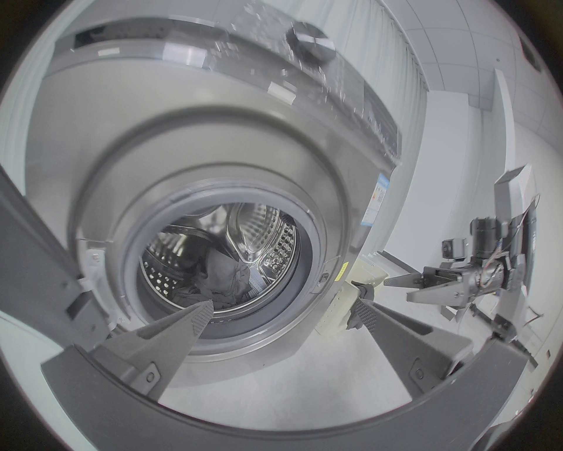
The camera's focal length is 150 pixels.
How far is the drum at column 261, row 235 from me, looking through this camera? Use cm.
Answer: 56.6cm
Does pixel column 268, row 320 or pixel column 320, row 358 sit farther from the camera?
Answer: Pixel column 320, row 358
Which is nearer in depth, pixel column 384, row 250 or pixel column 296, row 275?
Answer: Pixel column 296, row 275
